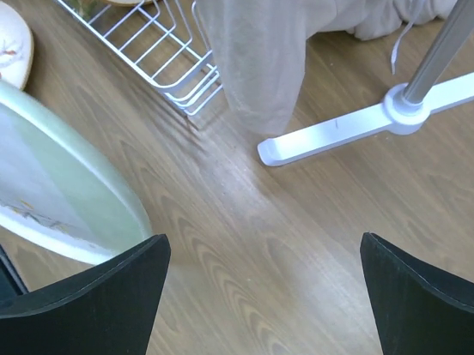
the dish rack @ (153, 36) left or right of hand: left
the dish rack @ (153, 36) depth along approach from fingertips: 371 mm
